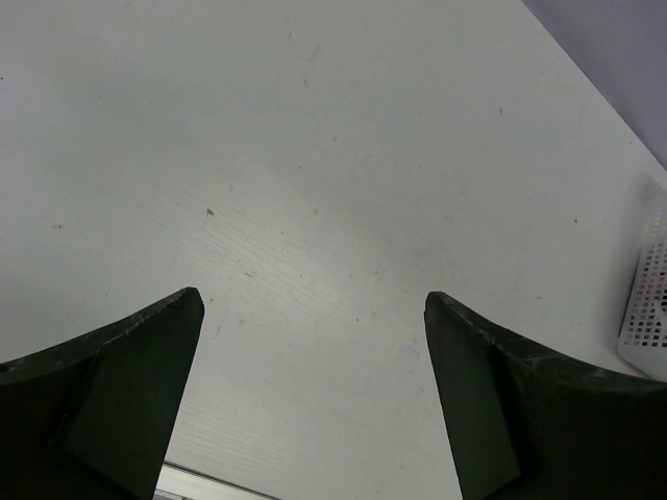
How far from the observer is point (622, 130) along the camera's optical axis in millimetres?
664

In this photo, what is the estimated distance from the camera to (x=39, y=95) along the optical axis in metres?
0.32

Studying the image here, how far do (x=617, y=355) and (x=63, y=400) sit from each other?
764mm

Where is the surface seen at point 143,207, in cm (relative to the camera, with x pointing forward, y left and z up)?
(34.8, 15.6, 3.9)

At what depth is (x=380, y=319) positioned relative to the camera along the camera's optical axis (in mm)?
446

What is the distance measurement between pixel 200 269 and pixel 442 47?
0.39m

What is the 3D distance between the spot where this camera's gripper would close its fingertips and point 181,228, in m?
0.25

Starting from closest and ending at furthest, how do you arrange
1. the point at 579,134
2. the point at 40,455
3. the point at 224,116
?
the point at 40,455, the point at 224,116, the point at 579,134

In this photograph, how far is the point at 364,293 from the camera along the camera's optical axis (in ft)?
1.44

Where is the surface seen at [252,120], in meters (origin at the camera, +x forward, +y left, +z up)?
(0.392, 0.070, 0.128)

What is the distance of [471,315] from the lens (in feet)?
0.38

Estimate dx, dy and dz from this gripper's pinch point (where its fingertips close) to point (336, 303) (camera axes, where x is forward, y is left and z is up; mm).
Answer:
(274, -16, -34)

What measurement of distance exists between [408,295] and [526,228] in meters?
0.22

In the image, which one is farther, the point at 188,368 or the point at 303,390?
the point at 303,390

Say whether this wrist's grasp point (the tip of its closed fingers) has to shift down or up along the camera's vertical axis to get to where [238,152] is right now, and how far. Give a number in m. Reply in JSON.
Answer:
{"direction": "up", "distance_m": 0.112}

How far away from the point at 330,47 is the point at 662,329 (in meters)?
0.59

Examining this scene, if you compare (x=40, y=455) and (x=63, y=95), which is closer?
(x=40, y=455)

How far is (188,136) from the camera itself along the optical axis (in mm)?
366

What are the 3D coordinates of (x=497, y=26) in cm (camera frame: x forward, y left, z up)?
(54.5, -23.2, 30.6)

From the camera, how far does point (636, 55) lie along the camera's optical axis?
582 mm

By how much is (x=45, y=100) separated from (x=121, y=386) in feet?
1.06

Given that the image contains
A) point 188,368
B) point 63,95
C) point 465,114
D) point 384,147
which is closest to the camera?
point 188,368

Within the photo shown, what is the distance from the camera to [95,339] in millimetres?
97

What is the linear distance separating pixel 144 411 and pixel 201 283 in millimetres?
268

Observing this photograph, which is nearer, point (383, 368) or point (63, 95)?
point (63, 95)

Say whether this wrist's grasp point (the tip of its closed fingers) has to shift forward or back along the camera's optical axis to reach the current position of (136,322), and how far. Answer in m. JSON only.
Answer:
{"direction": "back", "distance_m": 0.041}

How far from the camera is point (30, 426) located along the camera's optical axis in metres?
0.07
